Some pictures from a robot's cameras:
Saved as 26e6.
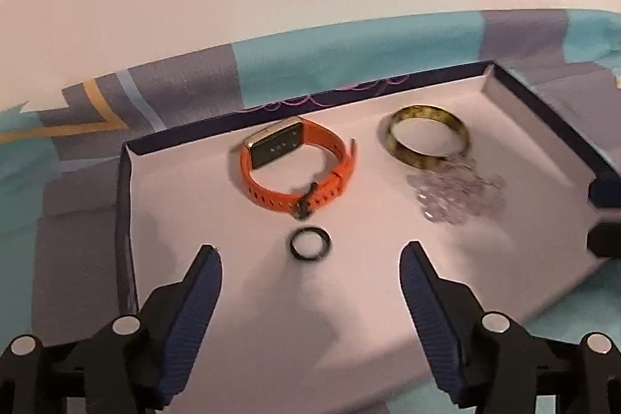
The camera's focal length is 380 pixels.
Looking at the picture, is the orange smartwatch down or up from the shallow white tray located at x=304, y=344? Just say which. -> up
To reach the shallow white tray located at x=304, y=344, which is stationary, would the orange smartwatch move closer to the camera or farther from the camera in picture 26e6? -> closer
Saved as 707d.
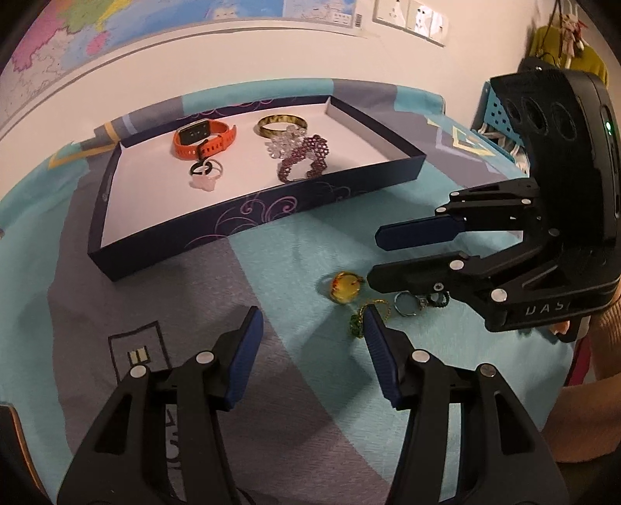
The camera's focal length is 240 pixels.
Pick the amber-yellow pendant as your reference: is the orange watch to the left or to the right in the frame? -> left
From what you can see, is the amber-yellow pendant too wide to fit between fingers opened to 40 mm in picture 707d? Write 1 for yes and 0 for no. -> 0
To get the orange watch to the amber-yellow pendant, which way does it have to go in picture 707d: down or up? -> down
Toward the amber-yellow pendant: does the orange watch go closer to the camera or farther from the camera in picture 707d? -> closer
